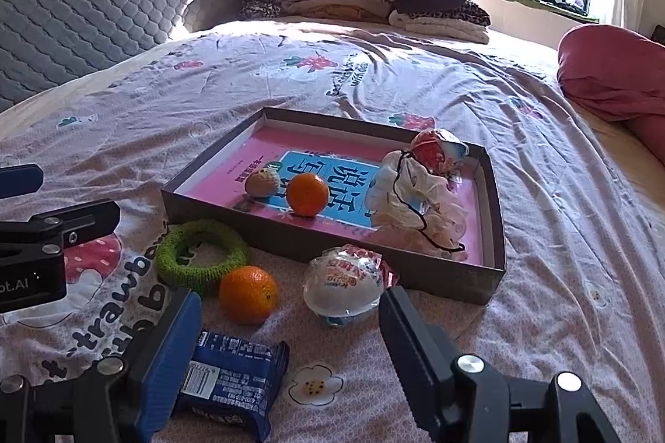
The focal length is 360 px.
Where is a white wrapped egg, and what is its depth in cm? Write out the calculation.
Location: (343, 281)
Opposite edges: (303, 297), (381, 271)
Apparent size = sqrt((381 - 303)^2 + (297 - 271)^2) = 82 px
Actual size ≈ 5.1 cm
Depth = focal length * actual size / apparent size = 360 * 5.1 / 82 = 22.4 cm
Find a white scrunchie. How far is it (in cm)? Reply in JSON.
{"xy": [413, 204], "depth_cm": 28.1}
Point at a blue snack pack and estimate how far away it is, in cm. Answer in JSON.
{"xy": [233, 380], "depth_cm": 18.3}
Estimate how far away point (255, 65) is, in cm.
69.1
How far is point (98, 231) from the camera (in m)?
0.155
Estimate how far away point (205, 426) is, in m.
0.176
